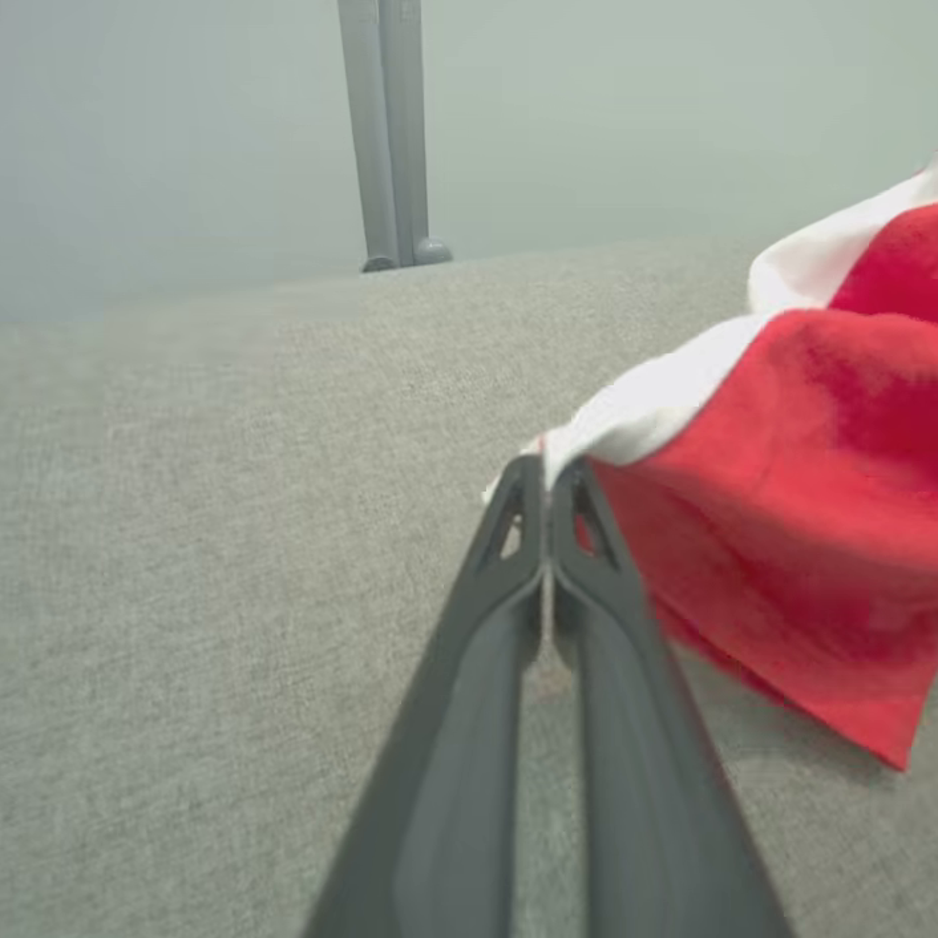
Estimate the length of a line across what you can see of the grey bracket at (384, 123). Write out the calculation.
True span ~ 6.7 cm
Edge pixels: (352, 126), (422, 120)
Span in pixels = sqrt((422 - 352)**2 + (126 - 120)**2) = 70 px
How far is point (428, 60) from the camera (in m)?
0.590
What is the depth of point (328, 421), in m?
0.250
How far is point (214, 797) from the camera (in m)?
0.148
